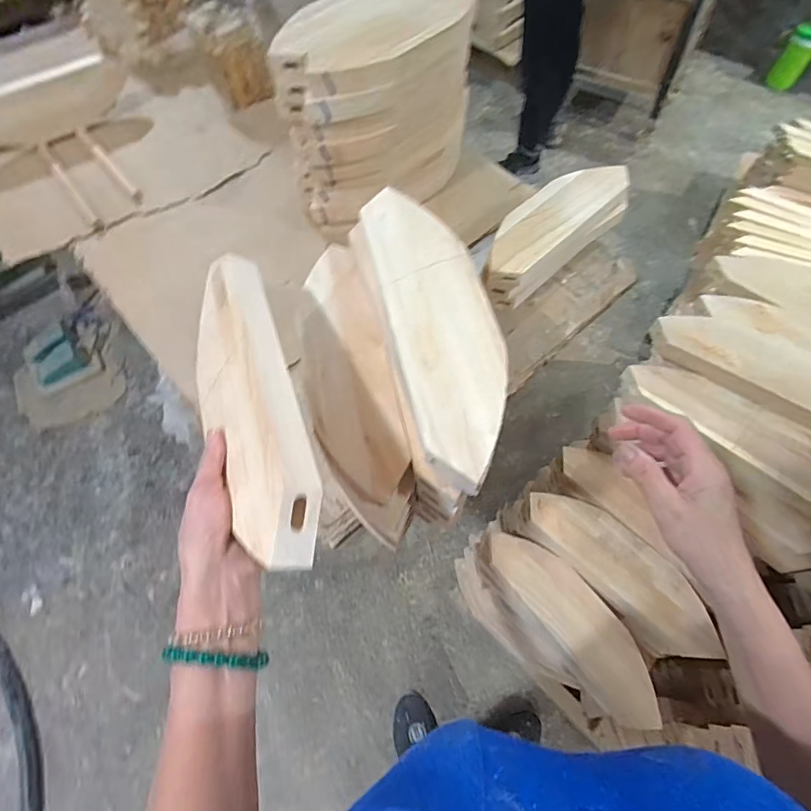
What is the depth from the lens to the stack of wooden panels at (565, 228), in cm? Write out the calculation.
Opposite edges: (485, 283), (626, 166)
Physical size across the view ≈ 29.9 cm
Size in the image = √((626 - 485)² + (283 - 166)²) = 183 px
Focal length ≈ 480 px
Distance from the camera = focal length × physical size / size in the image = 480 × 29.9 / 183 = 78.4 cm
